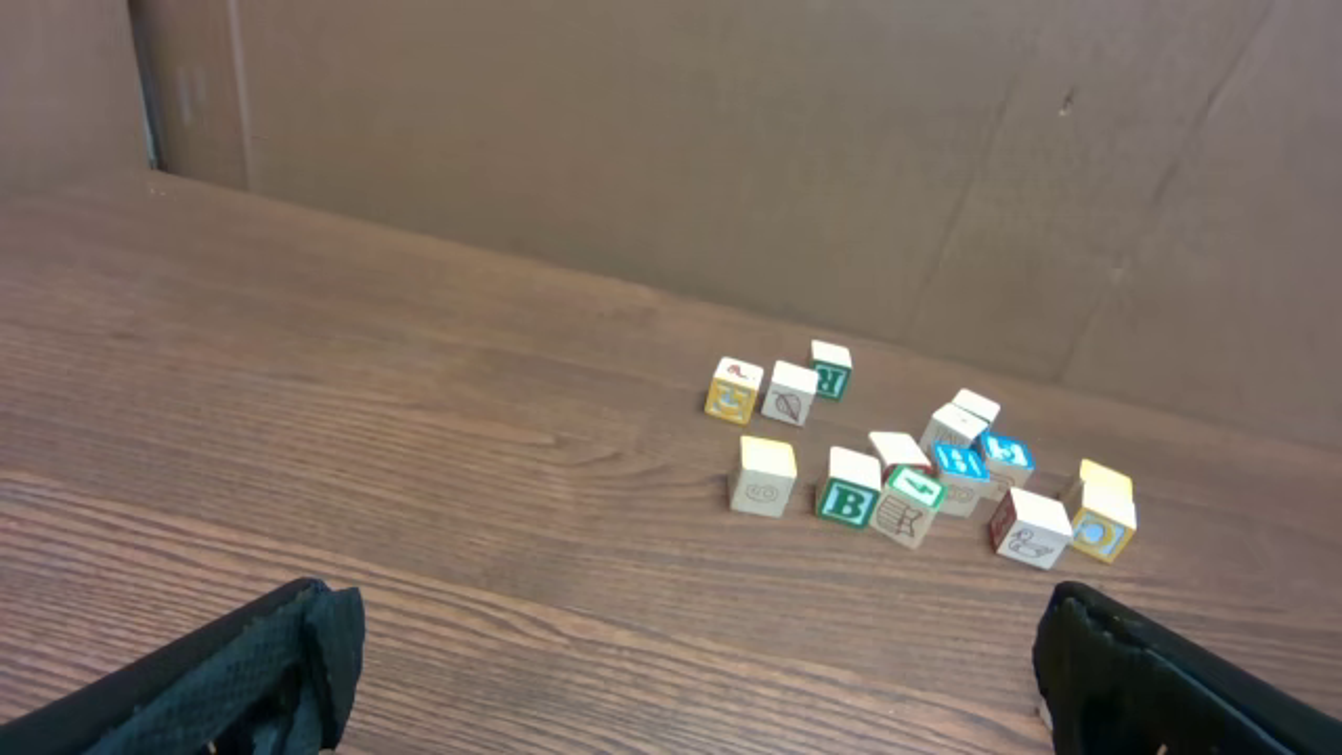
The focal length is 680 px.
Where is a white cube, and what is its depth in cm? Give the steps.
Pixel: (1028, 527)
Edges: (1020, 561), (1041, 498)
Size in pixels = √((1041 - 1020)² + (561 - 498)²) = 66 px
True size ≈ 3.9 cm
Distance = focal length · true size / size in pixels = 680 · 3.9 / 66 = 40.2 cm
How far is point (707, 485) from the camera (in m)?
0.40
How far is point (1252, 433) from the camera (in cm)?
62.0
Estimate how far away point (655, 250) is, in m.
0.64
